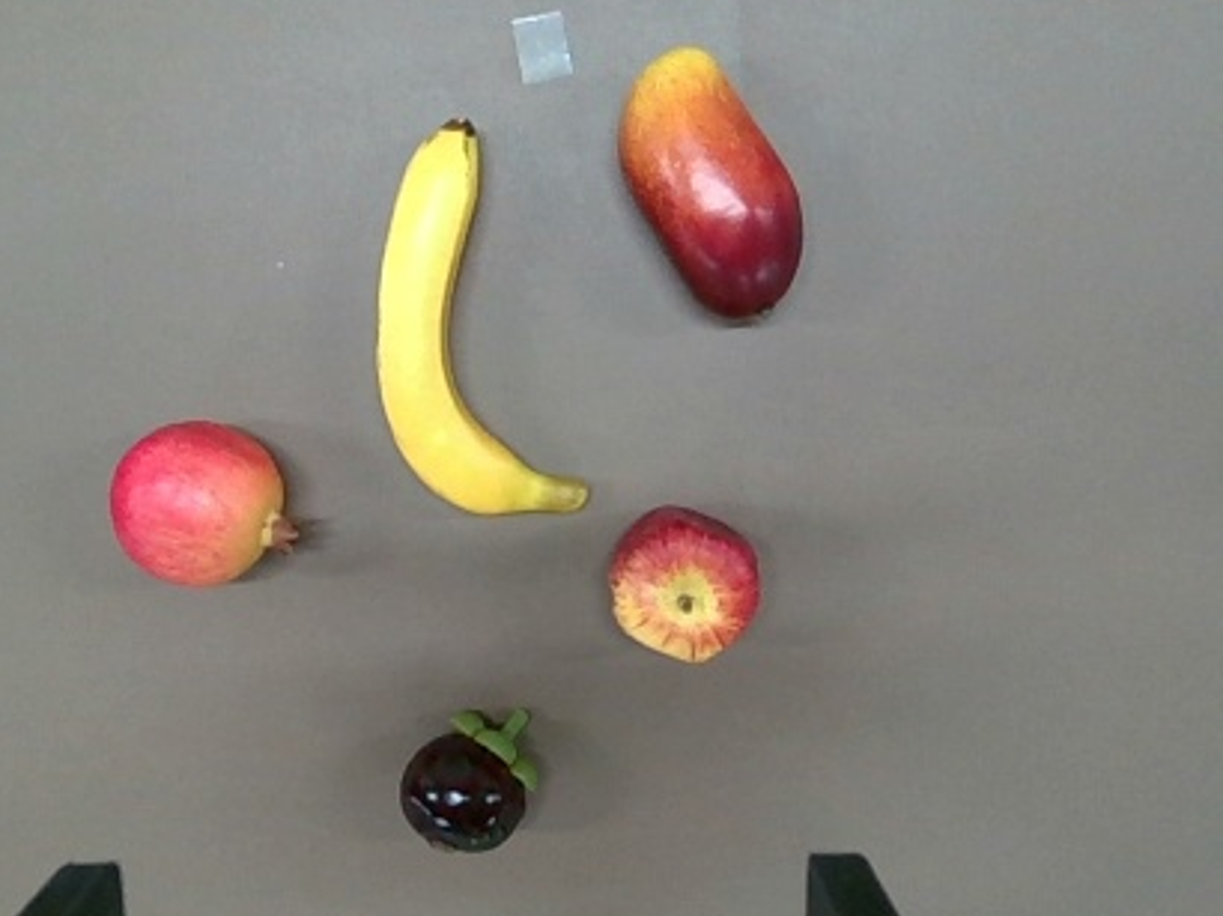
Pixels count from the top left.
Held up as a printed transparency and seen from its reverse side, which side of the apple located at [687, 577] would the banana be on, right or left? right
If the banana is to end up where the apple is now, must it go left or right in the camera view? right
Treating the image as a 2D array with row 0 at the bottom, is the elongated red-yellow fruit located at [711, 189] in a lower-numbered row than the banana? no
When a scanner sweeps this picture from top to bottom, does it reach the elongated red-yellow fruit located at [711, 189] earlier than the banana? yes
